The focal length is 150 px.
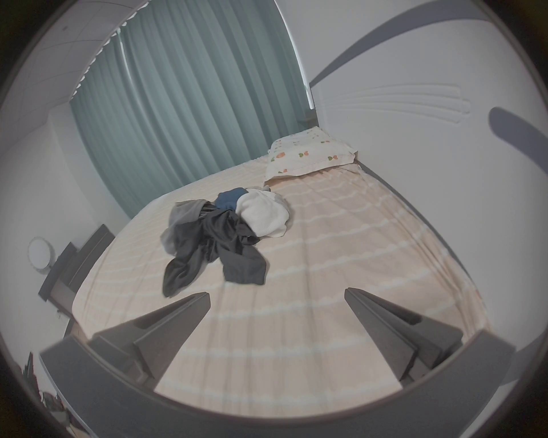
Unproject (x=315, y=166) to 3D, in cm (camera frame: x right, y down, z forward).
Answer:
(18.0, -22.6, 60.0)

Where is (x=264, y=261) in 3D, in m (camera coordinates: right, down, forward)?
(-0.020, 0.097, 0.334)

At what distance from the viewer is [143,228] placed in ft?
2.739

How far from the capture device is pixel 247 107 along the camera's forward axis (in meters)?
1.185

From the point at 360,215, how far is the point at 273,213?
9.39 inches

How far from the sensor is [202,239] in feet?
1.501

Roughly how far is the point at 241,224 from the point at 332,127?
74.6cm

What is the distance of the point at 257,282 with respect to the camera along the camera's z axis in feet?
0.989

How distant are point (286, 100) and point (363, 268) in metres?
1.540

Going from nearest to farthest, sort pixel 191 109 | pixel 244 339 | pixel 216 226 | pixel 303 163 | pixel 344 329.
pixel 344 329 → pixel 244 339 → pixel 216 226 → pixel 303 163 → pixel 191 109

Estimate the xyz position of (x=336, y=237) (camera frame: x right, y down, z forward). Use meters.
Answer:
(0.153, 0.043, 0.339)

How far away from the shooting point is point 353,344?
16.3 cm

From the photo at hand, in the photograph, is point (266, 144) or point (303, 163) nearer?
point (303, 163)

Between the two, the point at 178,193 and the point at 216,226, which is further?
the point at 178,193

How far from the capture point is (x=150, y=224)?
85.1 centimetres

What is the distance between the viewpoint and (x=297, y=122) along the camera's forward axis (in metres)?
1.318

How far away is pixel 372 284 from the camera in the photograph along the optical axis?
0.744 feet

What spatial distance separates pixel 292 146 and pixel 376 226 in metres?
0.618

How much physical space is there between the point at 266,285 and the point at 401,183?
423mm

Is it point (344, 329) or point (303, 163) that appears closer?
point (344, 329)

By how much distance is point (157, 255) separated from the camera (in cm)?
51.8

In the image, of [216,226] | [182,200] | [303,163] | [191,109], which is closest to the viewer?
[216,226]

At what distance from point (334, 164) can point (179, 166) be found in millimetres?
1750
